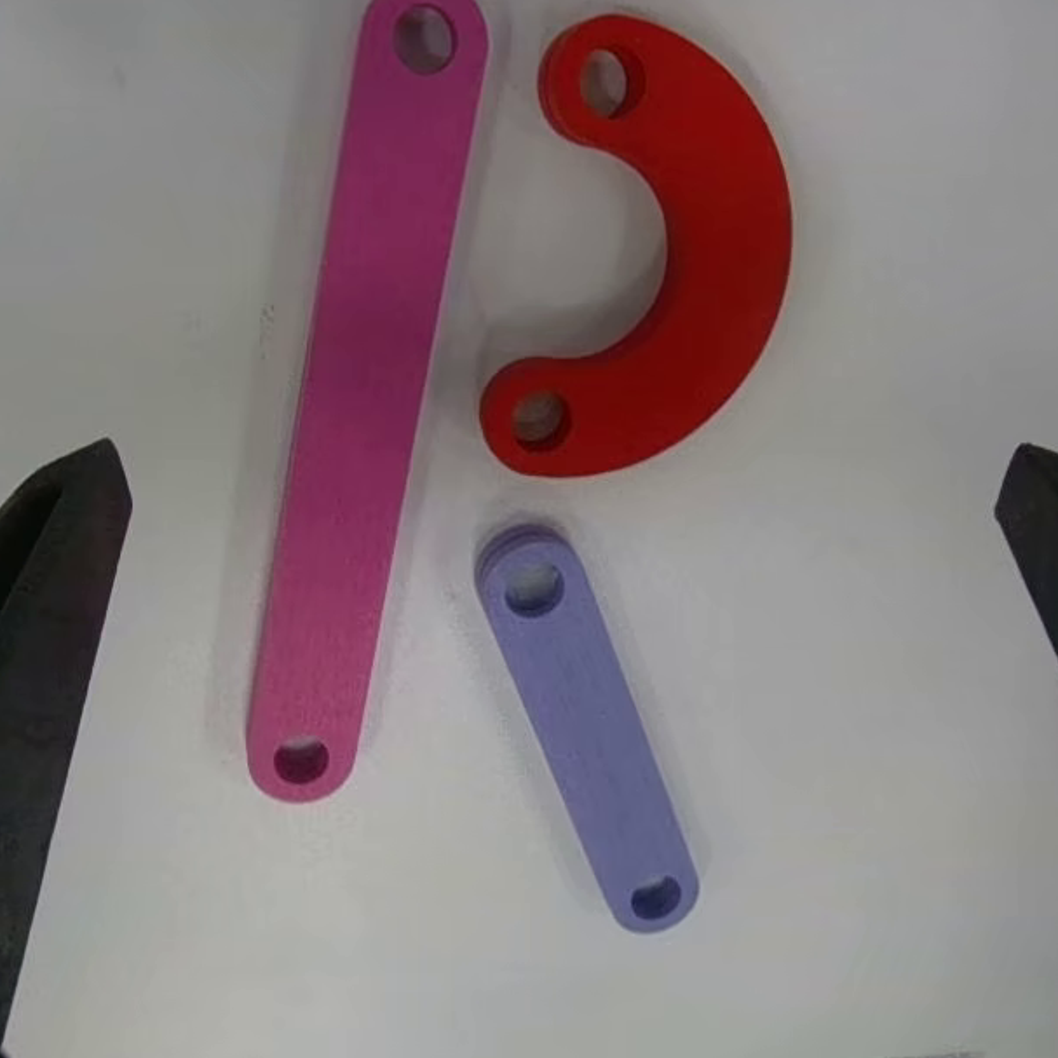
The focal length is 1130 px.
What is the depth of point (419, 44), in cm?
15.9
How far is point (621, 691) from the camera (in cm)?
19.9
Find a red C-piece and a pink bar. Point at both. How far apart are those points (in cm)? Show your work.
Red C-piece: at (577, 412), depth ≈ 17.9 cm
Pink bar: at (406, 124), depth ≈ 15.9 cm
Difference in the image plane ≈ 4.6 cm
Depth difference = 17.9 − 15.9 = 2.0 cm
Straight-line distance = √(difference in the image plane² + depth difference²) = √(4.6² + 2.0²) = 5.0 cm
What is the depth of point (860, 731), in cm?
22.0
